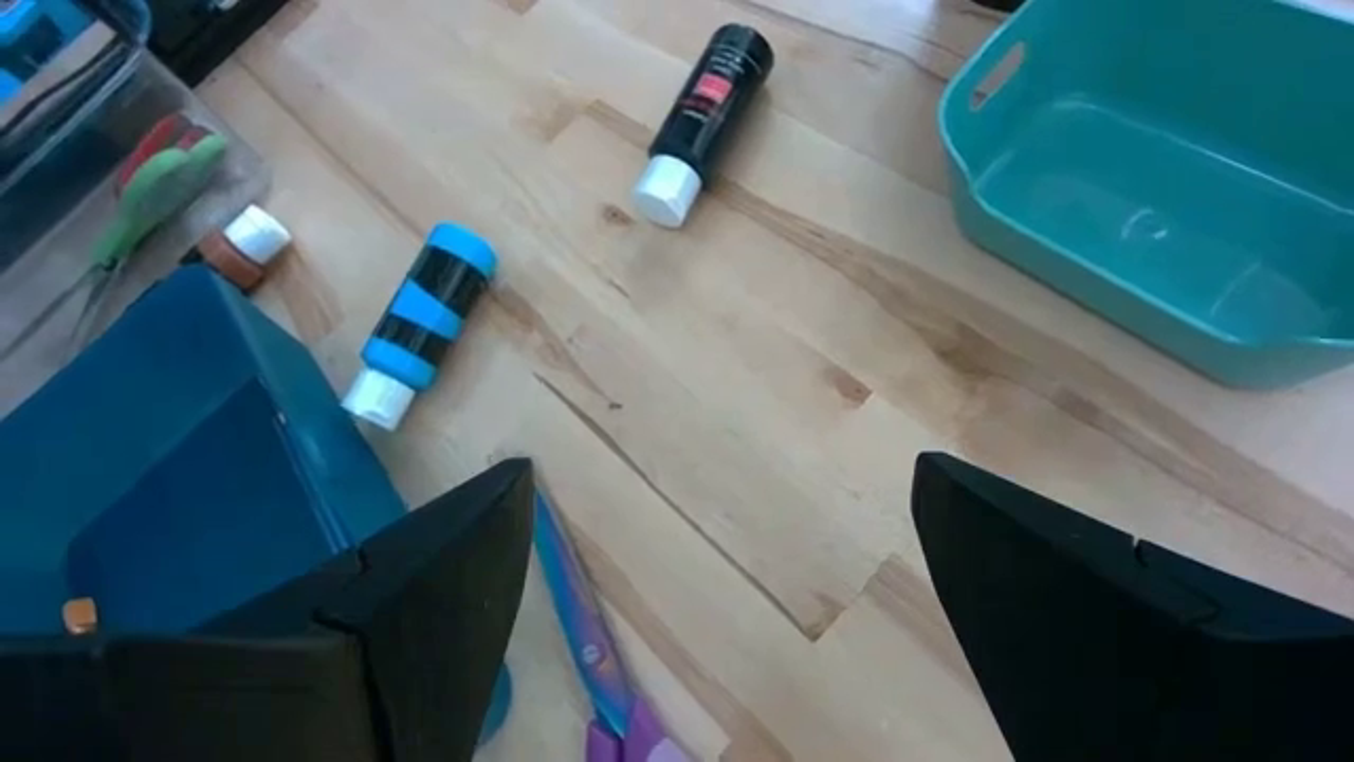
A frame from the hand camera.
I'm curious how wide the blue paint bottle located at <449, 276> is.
3.2 cm
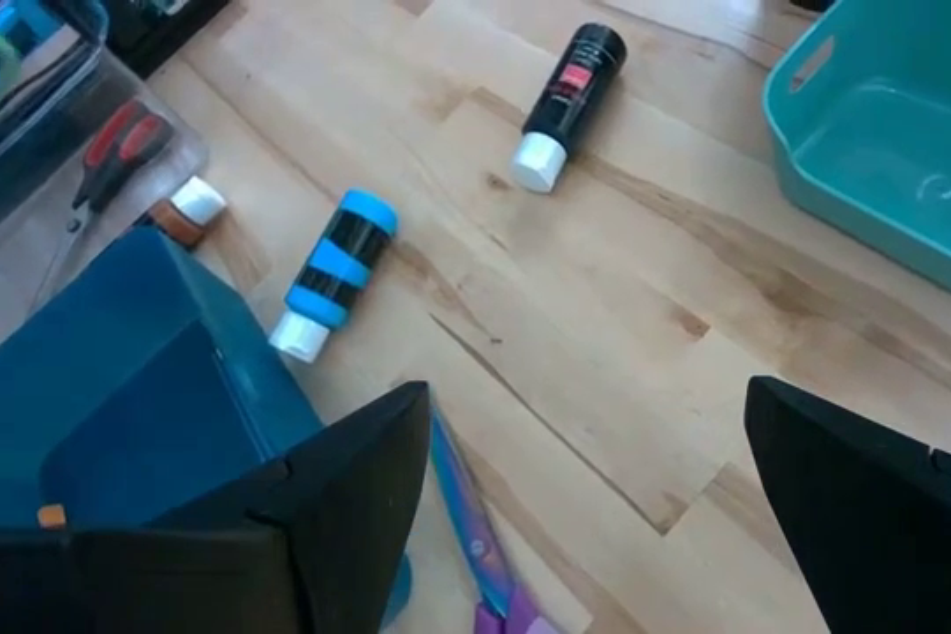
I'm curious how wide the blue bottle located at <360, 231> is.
3.3 cm
